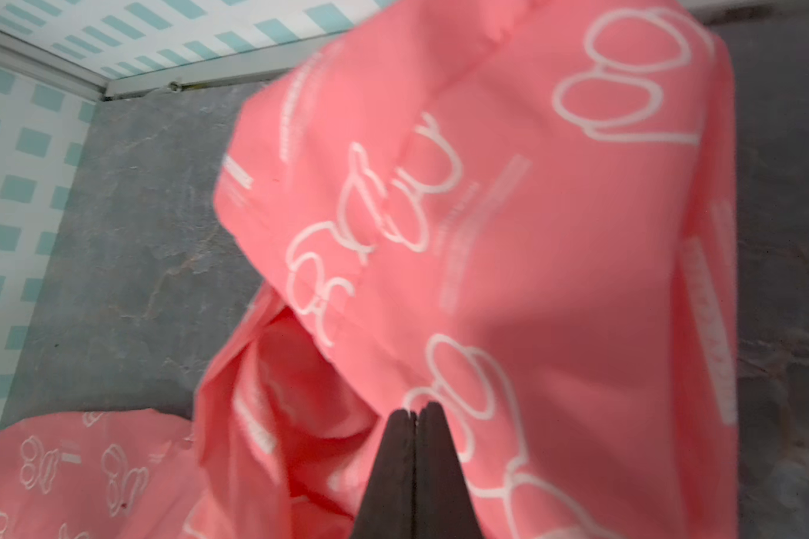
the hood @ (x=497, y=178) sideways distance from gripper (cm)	right by 2.2
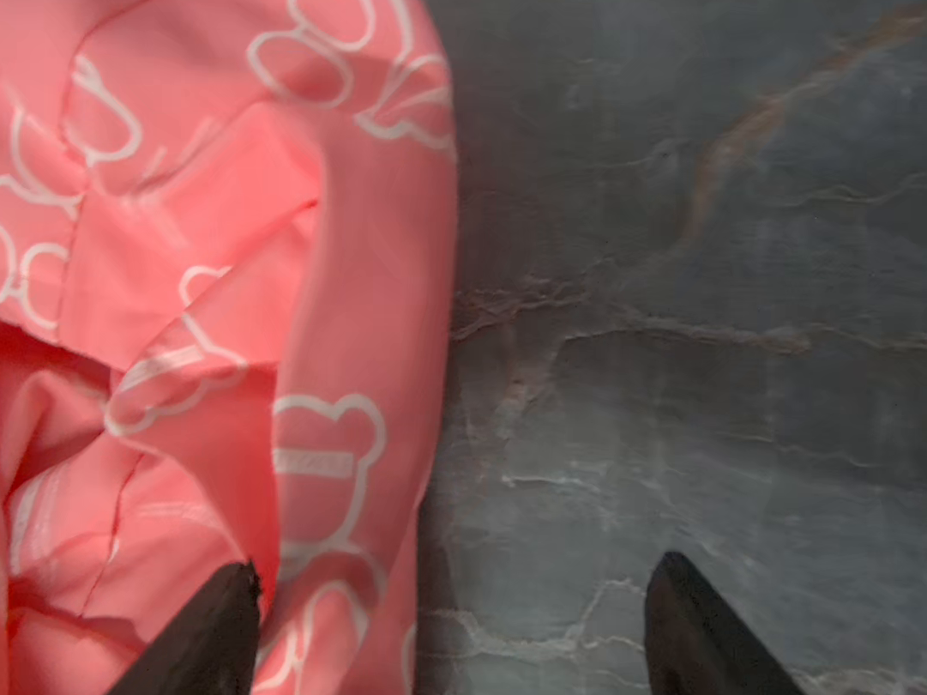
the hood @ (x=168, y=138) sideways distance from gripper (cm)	left by 6.2
